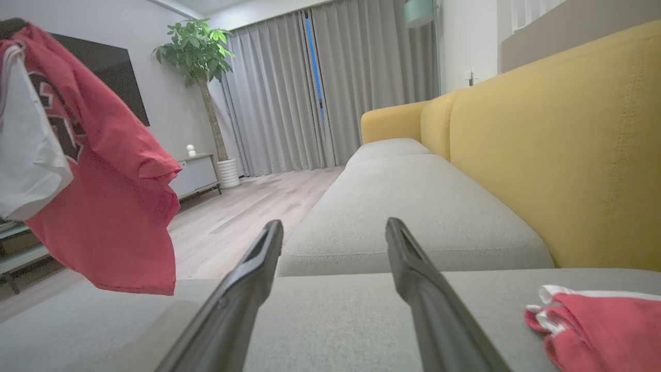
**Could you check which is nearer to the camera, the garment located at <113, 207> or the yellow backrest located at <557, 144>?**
It looks like the garment is nearer.

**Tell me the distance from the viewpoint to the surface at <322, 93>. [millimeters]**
It's roughly 3417 mm from the lens.

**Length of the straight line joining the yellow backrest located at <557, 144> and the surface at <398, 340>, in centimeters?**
I'd say 47.8 cm.

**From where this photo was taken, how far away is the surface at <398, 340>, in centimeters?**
It's roughly 24.2 cm from the lens.

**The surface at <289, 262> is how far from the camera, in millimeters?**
Estimated at 554 mm.

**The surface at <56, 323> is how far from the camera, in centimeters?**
36.5 cm or so.

